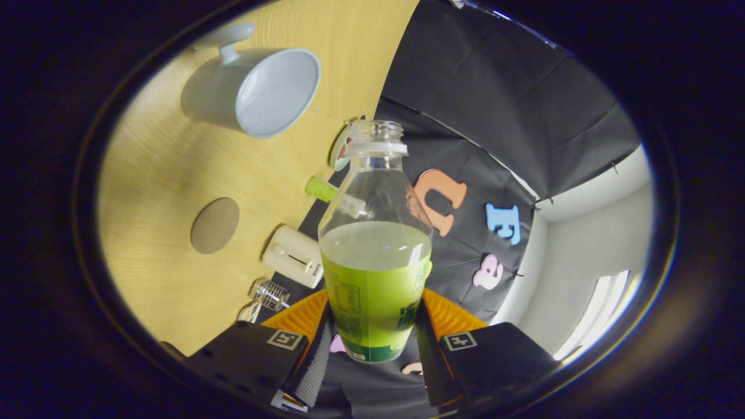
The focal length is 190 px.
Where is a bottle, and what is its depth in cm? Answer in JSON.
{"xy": [376, 242], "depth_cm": 8.3}
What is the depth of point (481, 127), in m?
0.847
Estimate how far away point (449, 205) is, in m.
0.886
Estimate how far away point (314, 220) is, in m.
0.696
